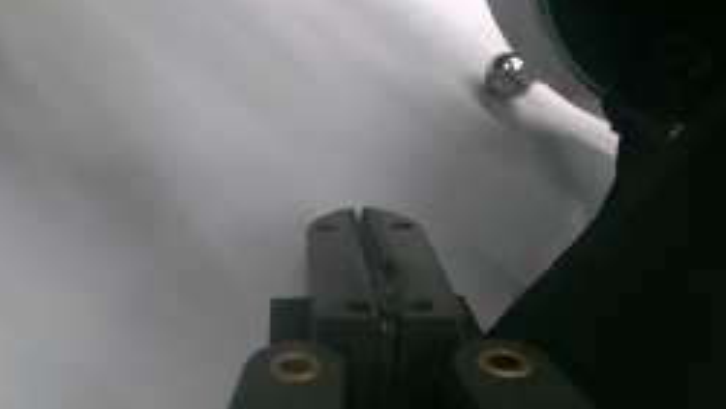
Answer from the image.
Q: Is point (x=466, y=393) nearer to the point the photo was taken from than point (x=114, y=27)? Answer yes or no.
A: yes
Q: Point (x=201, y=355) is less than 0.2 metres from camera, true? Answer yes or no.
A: yes
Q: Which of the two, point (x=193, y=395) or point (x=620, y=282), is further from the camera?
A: point (x=193, y=395)
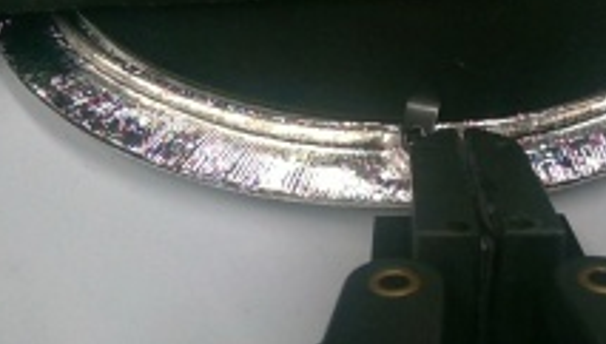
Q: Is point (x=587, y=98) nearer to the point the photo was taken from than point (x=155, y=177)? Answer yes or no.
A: yes
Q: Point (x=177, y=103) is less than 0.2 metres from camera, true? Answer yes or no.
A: yes
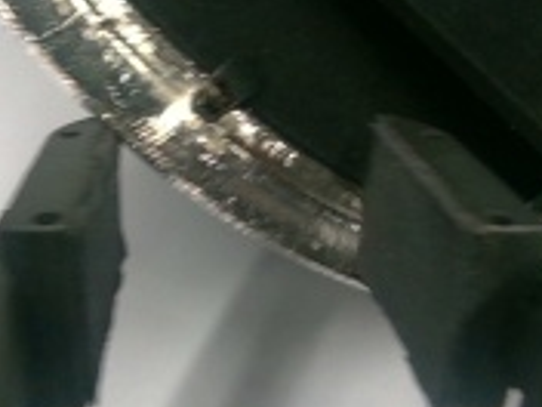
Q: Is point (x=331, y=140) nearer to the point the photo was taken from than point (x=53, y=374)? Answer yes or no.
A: no
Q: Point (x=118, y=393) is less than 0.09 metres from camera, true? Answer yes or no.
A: no
